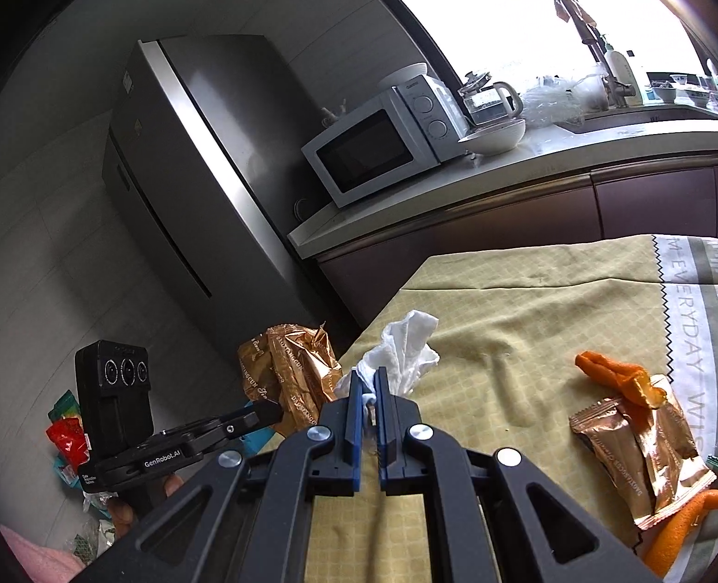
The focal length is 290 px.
### Which is closest to the camera between the tissue near (403, 345) and the desk near (525, 313)?
The nearer to the camera, of the tissue near (403, 345) and the desk near (525, 313), is the tissue.

### Would you say the spot at (447, 328) is behind the spot at (324, 295), depth-wise, from the camera's view?
no

### What is the Euclidean distance between the desk near (525, 313) and the tissue near (403, 345) (millimeters)?
The estimated distance from the tissue near (403, 345) to the desk near (525, 313) is 181 millimetres.

### What distance is the spot at (483, 467) from the camera at (millimeters)?
The z-distance from the camera to the spot at (483, 467) is 63 millimetres.

### Measure how much further back the spot at (144, 183) is relative to the spot at (315, 550). Give it in millimeters.
The depth gap between the spot at (315, 550) and the farther spot at (144, 183) is 663 millimetres.

